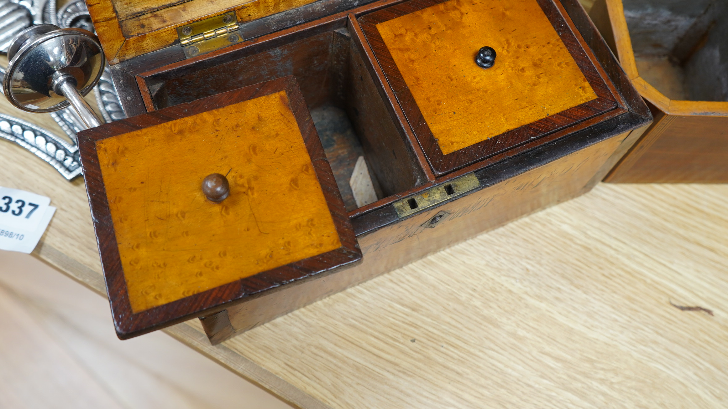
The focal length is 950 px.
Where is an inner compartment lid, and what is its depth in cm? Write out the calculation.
Position in the image: (197, 230)
Edge pixels: (101, 247), (327, 162)
Span in the image = √((327 - 101)² + (247 - 162)²) = 241 px
Real span ≈ 9.5 cm
Depth = focal length × real span / span in the image = 950 × 9.5 / 241 = 37.4 cm
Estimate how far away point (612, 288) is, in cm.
50.1
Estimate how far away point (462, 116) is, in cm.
43.4
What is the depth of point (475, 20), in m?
0.46
